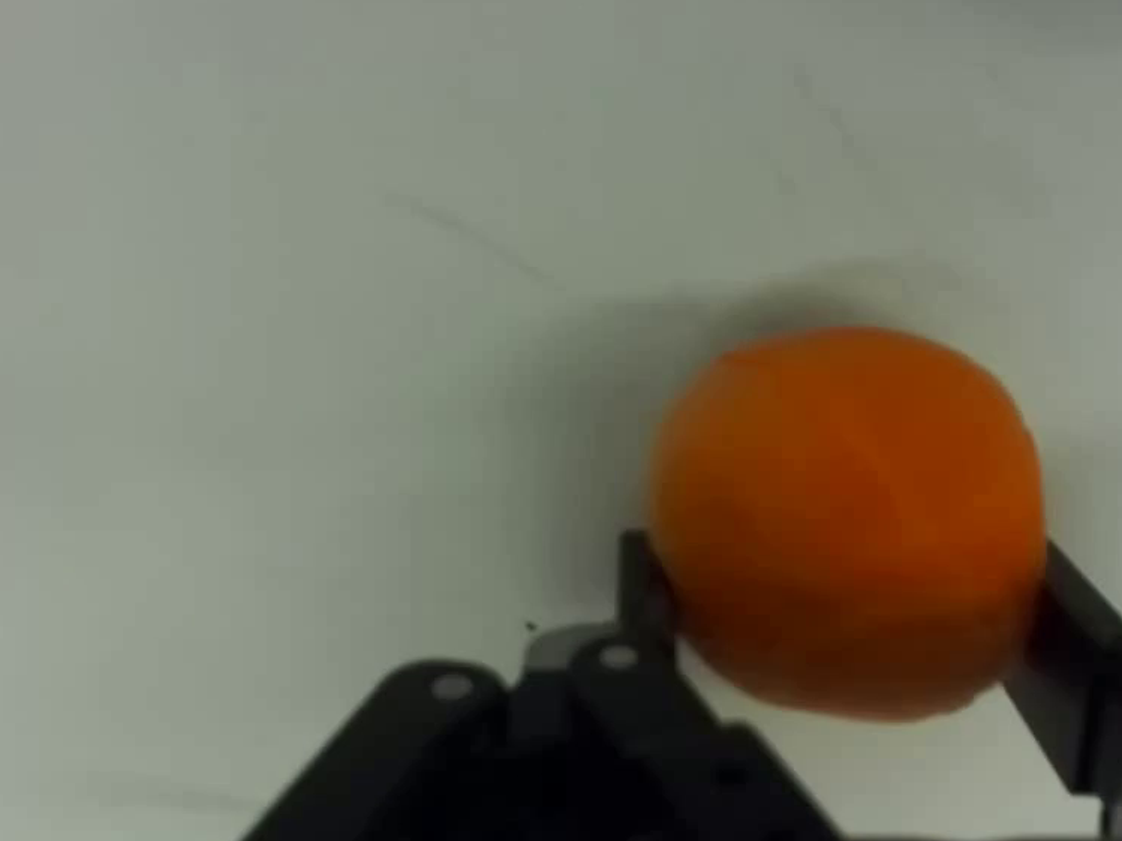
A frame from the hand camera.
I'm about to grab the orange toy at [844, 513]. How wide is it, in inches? Roughly 2.1in.
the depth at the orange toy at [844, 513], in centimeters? 14.1cm from the camera.
